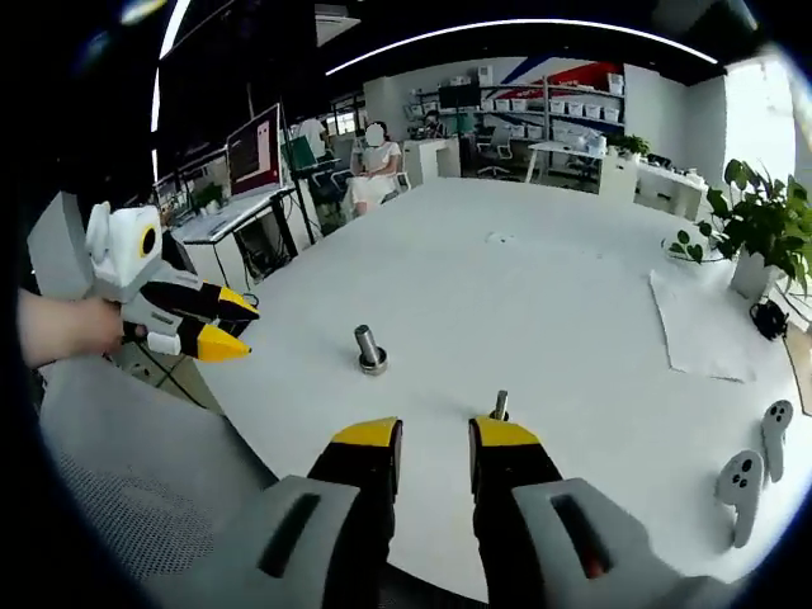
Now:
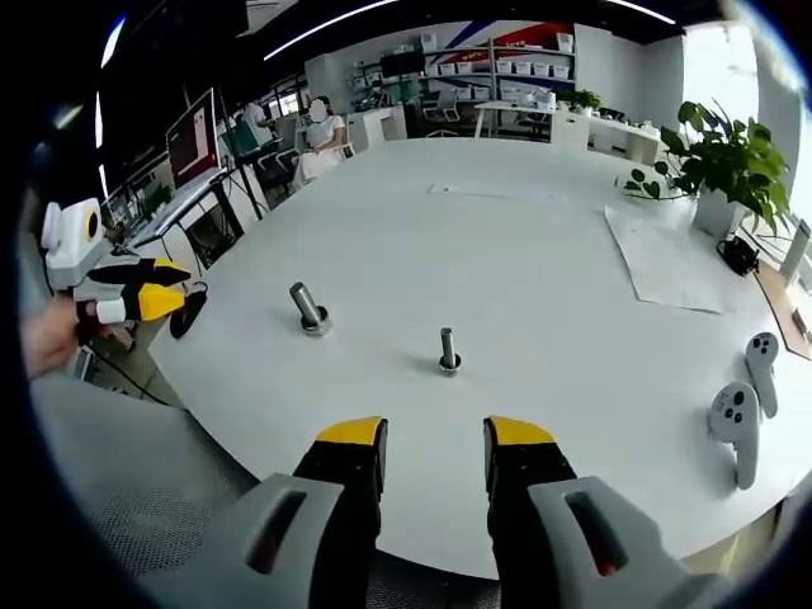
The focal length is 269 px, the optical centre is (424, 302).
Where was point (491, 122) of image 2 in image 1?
[543, 163]
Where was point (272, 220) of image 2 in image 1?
[328, 248]
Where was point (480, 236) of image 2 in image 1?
[533, 296]
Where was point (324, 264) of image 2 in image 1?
[382, 304]
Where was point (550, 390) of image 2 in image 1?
[579, 450]
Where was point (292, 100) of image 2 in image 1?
[349, 119]
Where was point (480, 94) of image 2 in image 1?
[533, 133]
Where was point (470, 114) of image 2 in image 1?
[522, 153]
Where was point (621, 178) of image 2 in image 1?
[667, 240]
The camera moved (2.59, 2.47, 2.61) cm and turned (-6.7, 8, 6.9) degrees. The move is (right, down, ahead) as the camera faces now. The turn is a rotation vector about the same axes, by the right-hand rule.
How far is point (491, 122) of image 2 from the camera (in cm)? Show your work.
In image 1: (543, 163)
Lens distortion: too large to triangulate
Depth ~ 394.6 cm
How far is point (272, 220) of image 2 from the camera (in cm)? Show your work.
In image 1: (328, 248)
Lens distortion: too large to triangulate
Depth ~ 59.6 cm
